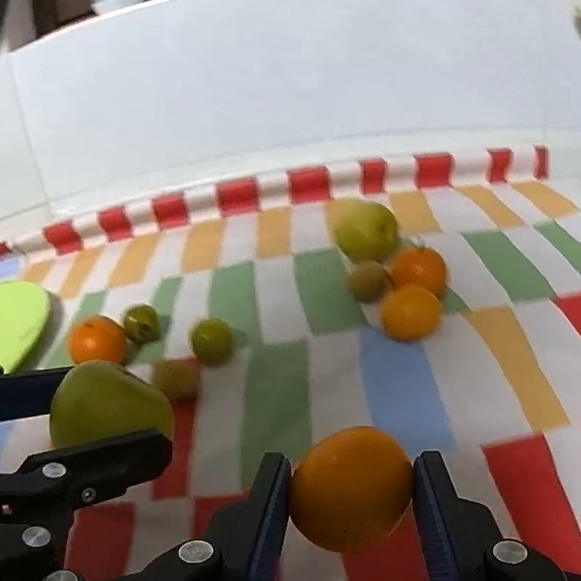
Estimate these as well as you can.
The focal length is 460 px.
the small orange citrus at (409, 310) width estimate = 3.8 centimeters.
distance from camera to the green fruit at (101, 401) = 14.1 centimeters.
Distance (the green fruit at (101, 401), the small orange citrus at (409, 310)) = 18.4 centimeters.
